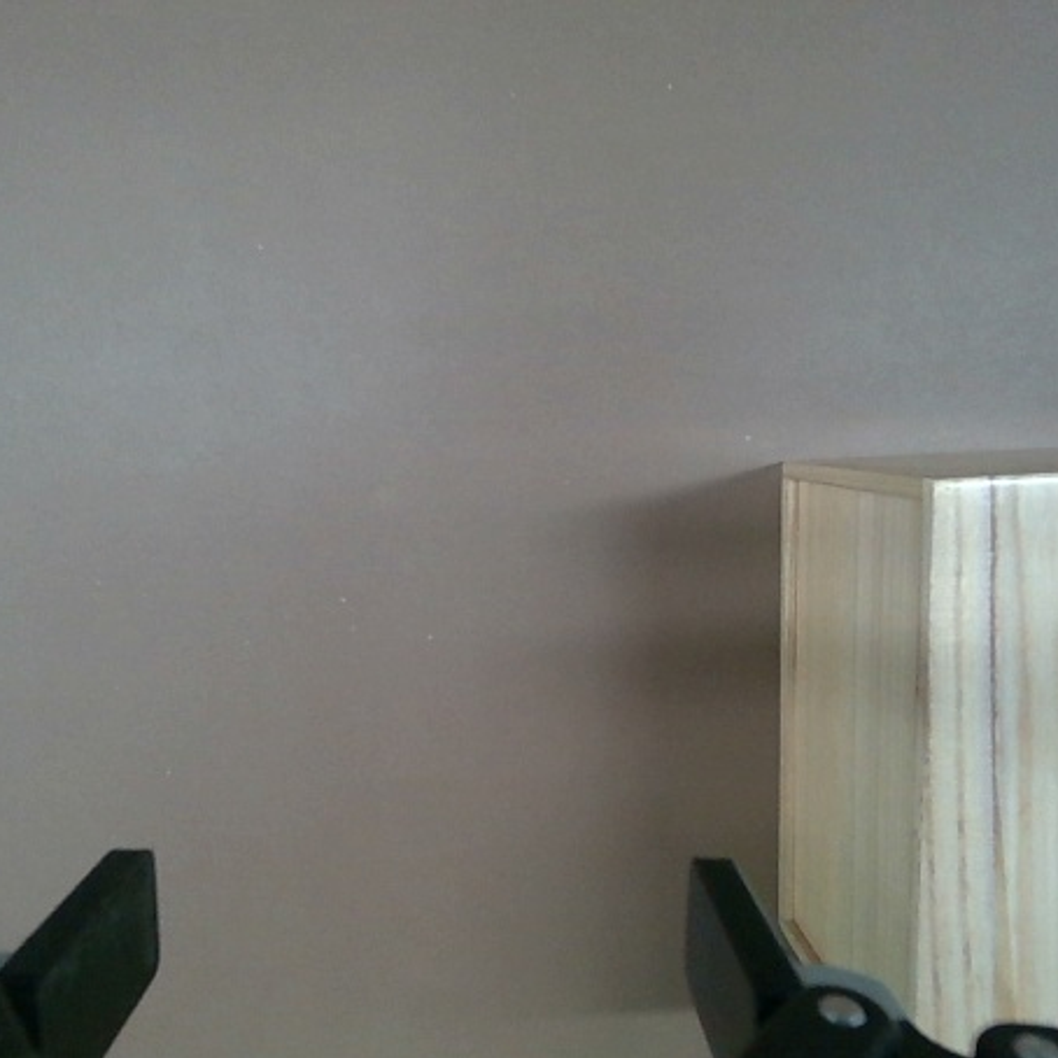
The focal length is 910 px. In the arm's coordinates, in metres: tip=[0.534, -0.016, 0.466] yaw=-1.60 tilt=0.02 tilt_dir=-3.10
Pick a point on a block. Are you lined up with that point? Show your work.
Block: pixel (998, 781)
Spot straight below the gripper: (465, 584)
Error right in the picture ≈ 0.261 m
Error up in the picture ≈ -0.076 m
Picture right, in the arm's axes = (cos(yaw), sin(yaw)) = (cos(-1.60), sin(-1.60)) = (-0.029, -1.000)
Picture up, in the arm's axes = (-sin(yaw), cos(yaw)) = (1.000, -0.029)
Move = error right × picture right + error up × picture up = 0.261 × (-0.029, -1.000) + (-0.076) × (1.000, -0.029) = (-0.084, -0.259) m
Target = tip + move = (0.534, -0.016) + (-0.084, -0.259) = (0.450, -0.275) m
Length of the move = √((-0.084)² + (-0.259)²) = 0.272 m
Lined up (within 0.02 m)? 0.272 ≥ 0.02, so no
